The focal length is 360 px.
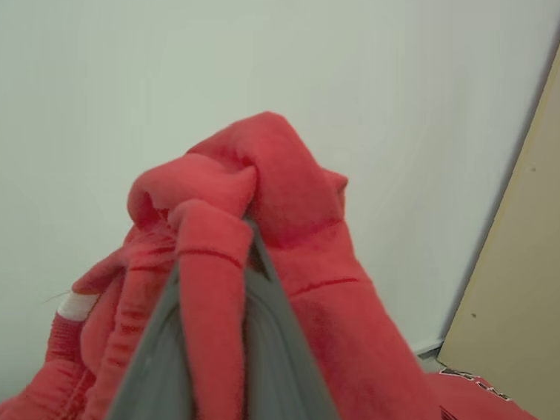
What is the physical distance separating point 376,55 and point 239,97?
28.2cm

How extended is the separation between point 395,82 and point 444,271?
567 mm

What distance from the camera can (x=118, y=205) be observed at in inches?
17.06

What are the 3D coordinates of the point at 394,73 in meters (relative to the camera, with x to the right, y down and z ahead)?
(0.203, -0.246, 0.687)

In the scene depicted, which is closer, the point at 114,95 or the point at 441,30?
the point at 114,95

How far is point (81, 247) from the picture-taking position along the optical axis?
16.42 inches

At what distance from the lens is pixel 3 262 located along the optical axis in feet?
1.19

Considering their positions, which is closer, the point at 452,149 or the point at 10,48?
the point at 10,48

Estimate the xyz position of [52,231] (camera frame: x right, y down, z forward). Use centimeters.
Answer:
(-26.3, 2.6, 38.8)

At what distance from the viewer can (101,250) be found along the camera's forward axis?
43.6cm

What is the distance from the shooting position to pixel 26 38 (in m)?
0.32

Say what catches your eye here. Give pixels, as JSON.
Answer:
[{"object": "red garment", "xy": [215, 291]}]

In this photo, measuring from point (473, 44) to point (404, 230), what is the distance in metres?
0.41

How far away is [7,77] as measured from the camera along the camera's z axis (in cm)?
31.4

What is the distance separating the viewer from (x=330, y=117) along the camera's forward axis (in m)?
0.62

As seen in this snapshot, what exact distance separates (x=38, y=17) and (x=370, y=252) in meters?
0.70

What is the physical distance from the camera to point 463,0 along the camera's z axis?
0.75 m
